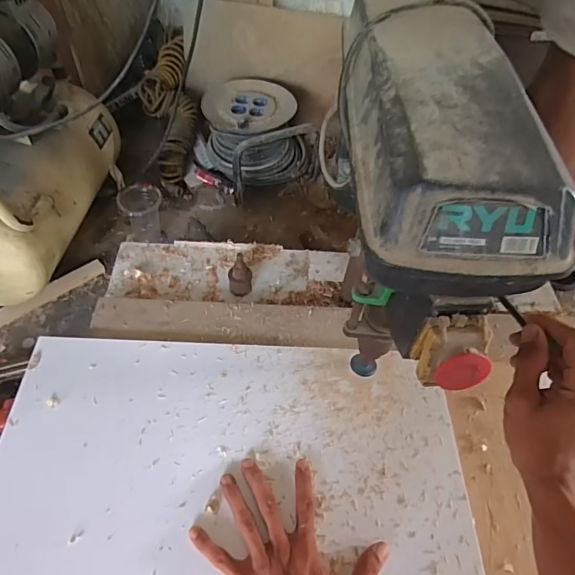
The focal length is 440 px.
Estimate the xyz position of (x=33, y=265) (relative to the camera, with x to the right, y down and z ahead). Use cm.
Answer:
(-42.4, -3.7, 74.1)

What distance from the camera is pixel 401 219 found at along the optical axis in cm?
28.9

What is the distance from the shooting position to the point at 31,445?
0.492 meters

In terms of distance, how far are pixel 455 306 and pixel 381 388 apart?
26.6 cm

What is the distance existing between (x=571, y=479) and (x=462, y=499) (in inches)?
6.80

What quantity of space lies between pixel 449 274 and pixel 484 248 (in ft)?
0.091

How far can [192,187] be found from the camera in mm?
1106

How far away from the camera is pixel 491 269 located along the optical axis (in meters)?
0.294

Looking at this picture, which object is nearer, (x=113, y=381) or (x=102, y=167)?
(x=113, y=381)

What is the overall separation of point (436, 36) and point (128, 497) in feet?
1.778

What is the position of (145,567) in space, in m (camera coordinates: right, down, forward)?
(-0.140, 0.276, 0.437)

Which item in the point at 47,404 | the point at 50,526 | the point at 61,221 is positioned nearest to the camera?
the point at 50,526

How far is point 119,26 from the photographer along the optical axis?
1.130 metres

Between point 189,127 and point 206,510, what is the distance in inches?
35.90

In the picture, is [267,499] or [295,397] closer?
[267,499]

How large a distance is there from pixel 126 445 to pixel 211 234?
2.004ft

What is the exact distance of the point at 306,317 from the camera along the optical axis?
2.079 feet

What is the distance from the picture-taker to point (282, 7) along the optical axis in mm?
1103

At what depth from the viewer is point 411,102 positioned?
0.327 meters

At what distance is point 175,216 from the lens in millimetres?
1052

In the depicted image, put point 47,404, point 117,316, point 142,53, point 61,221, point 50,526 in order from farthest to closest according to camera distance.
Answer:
point 142,53 > point 61,221 > point 117,316 > point 47,404 > point 50,526

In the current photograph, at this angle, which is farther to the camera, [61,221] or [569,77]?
[61,221]

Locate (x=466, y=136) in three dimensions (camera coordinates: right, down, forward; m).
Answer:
(0.123, -0.104, 0.305)
